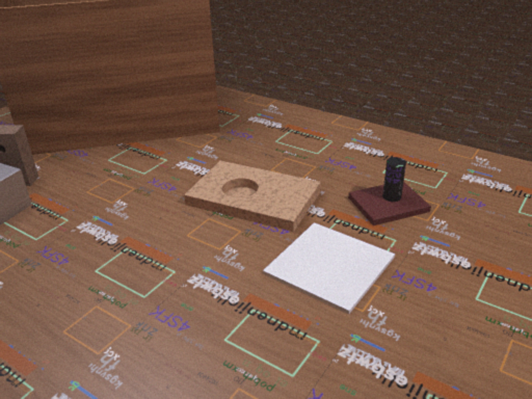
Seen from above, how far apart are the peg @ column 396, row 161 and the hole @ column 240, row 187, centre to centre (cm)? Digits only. 16.8
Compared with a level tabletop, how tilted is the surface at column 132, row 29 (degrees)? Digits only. 90
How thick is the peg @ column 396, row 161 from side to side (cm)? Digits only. 2.1
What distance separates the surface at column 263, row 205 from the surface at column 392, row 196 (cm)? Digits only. 13.9
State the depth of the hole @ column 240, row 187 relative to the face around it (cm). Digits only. 1.2
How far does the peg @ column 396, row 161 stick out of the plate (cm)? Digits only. 4.4
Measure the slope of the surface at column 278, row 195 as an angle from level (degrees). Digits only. 0
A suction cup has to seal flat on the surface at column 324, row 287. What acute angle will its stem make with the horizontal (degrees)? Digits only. 90
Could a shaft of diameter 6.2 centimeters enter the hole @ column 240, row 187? Nope.
